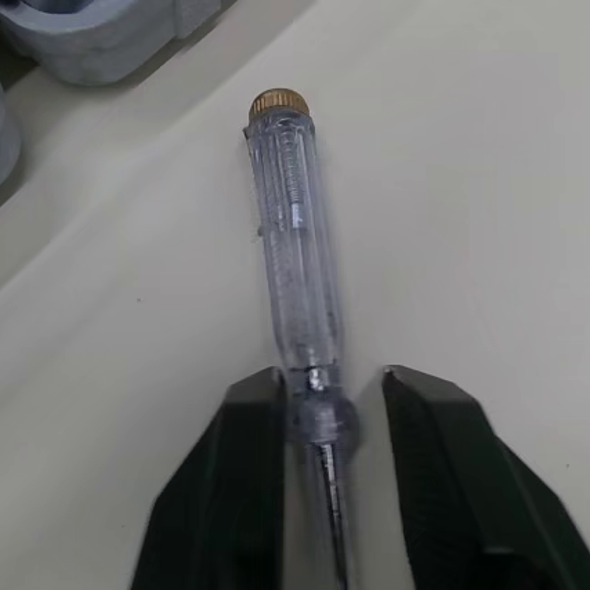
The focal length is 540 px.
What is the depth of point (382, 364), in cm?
10.6
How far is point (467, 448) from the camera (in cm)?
7.0
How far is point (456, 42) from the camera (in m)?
0.13
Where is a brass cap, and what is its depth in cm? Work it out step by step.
Location: (279, 97)
Edges: (252, 105), (304, 100)
Size in the image = √((304 − 252)² + (105 − 100)²) = 52 px
True size ≈ 1.0 cm
Depth = focal length × true size / size in the image = 540 × 1.0 / 52 = 10.4 cm
